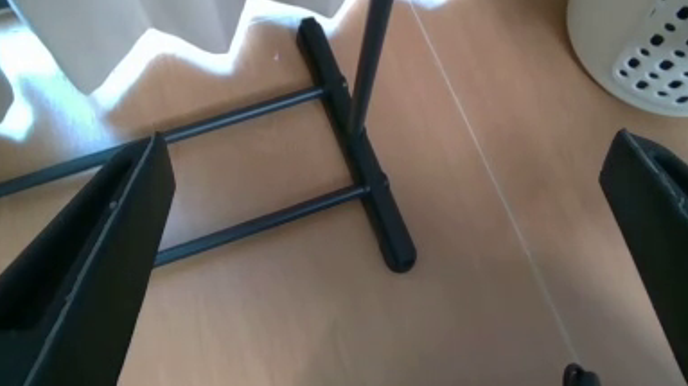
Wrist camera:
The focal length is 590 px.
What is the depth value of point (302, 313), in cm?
78

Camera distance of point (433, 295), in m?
0.80

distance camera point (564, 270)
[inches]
32

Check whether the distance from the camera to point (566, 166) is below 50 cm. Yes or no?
No

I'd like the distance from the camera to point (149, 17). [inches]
32

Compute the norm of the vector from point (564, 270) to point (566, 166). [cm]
16

